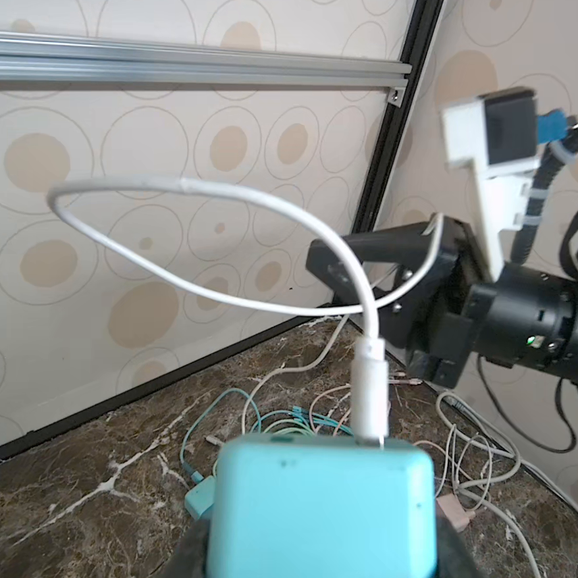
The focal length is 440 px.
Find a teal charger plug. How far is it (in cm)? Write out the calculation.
Location: (320, 572)
Endpoints: (207, 558), (436, 559)
Size in pixels = √((436 − 207)² + (559 − 558)²) = 229 px
Physical size ≈ 3.9 cm
Distance = focal length × physical size / size in pixels = 440 × 3.9 / 229 = 7.5 cm
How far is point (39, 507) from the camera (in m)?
0.49
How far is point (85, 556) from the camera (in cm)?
46.9
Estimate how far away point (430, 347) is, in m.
0.24
